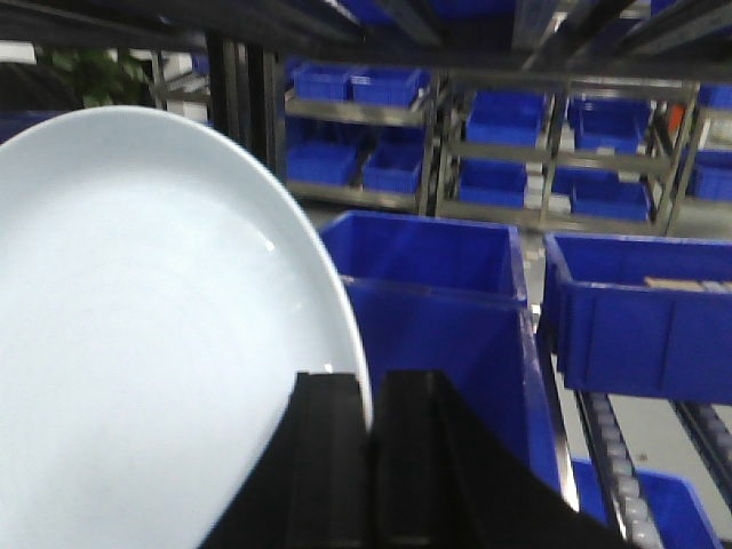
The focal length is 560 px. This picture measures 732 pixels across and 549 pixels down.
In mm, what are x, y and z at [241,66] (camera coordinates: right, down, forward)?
(-195, -300, 902)

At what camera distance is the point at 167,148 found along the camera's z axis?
0.546 feet

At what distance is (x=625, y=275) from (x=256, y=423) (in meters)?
0.900

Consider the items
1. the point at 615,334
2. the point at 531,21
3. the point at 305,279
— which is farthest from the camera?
the point at 615,334

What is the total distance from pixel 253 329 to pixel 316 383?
47 millimetres

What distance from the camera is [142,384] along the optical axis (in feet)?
0.544

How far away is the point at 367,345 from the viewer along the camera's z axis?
722 mm

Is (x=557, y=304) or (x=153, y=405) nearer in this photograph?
(x=153, y=405)

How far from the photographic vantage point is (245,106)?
929 millimetres

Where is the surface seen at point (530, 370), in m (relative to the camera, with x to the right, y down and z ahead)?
(0.146, 0.101, 0.498)

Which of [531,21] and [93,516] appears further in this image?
[531,21]

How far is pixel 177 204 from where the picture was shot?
0.168 m

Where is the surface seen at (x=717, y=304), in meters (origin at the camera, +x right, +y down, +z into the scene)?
(0.457, 0.064, 0.736)

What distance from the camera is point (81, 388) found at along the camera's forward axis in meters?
0.170

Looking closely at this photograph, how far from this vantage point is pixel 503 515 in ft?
0.232

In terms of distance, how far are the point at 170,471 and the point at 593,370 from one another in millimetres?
748

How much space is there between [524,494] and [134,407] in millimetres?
126

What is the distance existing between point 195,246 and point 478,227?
0.908 meters

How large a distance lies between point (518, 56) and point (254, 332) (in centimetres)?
83.2

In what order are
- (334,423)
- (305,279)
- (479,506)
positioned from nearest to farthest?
(479,506) → (334,423) → (305,279)

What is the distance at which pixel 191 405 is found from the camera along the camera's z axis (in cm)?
16.0

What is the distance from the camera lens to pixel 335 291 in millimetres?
137
